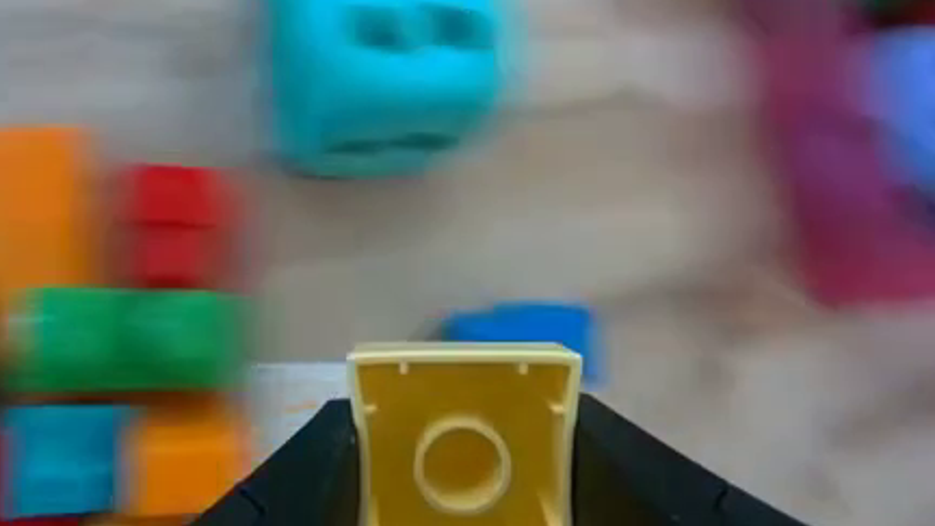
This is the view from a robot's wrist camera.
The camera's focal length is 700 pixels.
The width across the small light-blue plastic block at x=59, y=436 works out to 1.2 inches.
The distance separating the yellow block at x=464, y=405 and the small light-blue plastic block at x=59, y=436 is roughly 6.2 inches.
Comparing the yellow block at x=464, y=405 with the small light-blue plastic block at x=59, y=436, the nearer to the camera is the yellow block.
